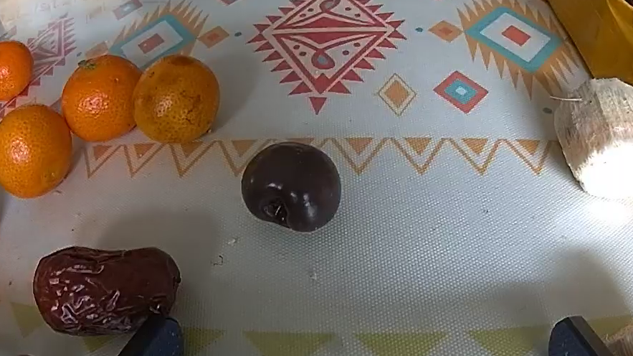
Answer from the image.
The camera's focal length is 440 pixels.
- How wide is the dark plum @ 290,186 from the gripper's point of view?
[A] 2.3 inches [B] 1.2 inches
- B
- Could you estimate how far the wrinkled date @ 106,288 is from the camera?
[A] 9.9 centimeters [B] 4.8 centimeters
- A
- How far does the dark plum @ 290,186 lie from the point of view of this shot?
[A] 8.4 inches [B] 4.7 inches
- B
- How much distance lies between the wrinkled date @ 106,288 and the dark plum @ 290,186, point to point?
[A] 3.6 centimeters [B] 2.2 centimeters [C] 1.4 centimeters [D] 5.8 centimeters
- D
